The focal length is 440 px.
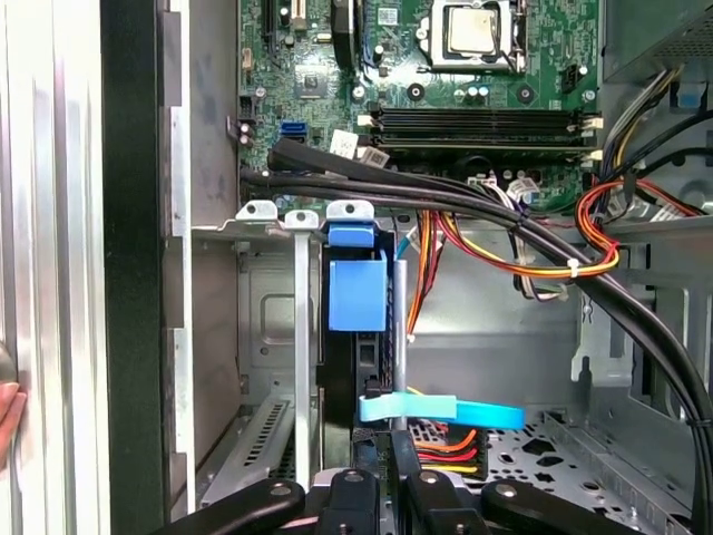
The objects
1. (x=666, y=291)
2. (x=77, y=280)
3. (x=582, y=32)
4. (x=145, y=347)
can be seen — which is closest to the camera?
(x=145, y=347)

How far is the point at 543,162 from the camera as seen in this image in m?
0.294

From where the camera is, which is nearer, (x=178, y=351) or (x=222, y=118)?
(x=178, y=351)

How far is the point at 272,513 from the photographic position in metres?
0.095

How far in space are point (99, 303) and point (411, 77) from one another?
275 mm

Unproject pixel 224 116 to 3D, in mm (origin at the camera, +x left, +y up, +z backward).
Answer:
(81, 96, -268)

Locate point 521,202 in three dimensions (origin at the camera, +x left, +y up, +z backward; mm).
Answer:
(-111, 48, -295)

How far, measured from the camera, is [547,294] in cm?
28.0

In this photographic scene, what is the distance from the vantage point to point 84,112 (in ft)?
1.031

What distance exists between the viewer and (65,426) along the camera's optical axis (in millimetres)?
325

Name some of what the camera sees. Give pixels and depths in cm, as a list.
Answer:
- drive cage [267,333]: 31.7 cm
- disk [357,291]: 16.2 cm

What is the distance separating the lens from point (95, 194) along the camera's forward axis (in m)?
0.316

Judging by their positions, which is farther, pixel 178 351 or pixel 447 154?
pixel 447 154

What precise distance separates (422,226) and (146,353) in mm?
158

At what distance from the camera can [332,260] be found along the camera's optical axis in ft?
0.535

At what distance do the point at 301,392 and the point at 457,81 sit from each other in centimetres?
23.7

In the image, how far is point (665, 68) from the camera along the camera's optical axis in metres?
0.285

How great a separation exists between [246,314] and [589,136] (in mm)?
261
